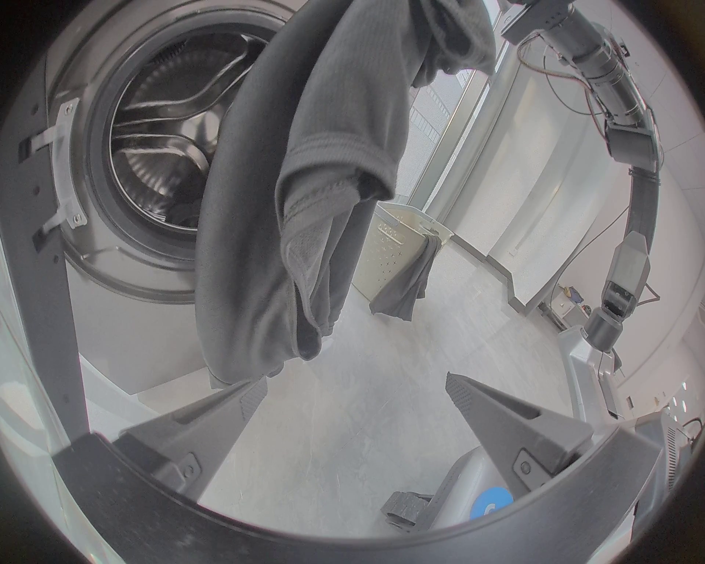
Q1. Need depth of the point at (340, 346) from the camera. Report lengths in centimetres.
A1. 57.2

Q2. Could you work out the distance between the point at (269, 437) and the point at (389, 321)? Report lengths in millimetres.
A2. 554

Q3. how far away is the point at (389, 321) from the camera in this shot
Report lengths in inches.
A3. 28.8

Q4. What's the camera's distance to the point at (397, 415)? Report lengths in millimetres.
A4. 458

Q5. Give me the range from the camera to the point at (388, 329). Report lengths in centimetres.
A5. 70.1

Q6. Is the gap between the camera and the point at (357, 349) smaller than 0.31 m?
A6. No.

